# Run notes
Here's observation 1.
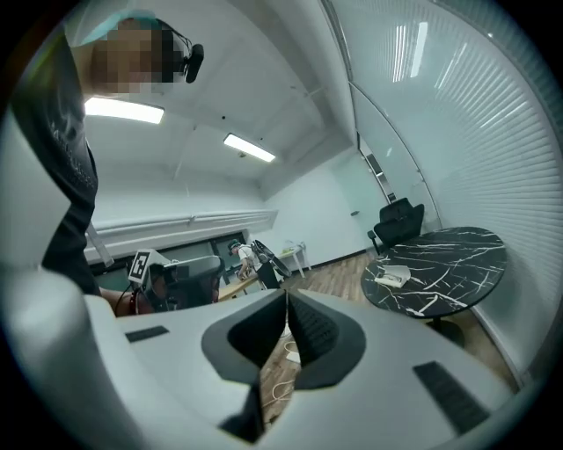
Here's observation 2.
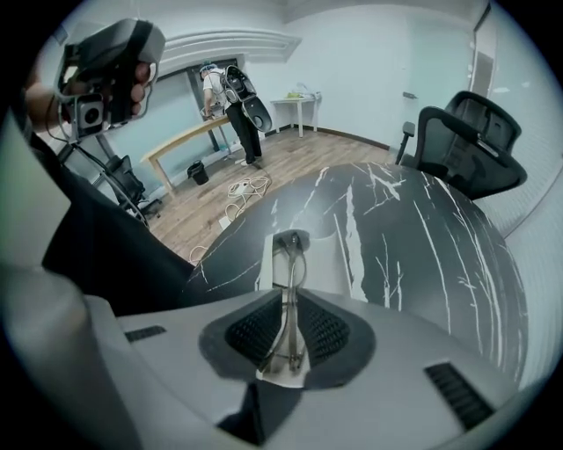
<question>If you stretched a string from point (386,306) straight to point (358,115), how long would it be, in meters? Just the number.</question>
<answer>2.81</answer>
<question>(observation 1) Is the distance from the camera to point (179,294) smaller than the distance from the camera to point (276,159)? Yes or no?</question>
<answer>yes</answer>
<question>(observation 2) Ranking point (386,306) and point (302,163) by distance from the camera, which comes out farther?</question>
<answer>point (302,163)</answer>
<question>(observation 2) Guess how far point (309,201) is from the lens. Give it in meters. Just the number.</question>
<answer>0.23</answer>
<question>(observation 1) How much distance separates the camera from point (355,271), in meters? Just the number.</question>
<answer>2.27</answer>
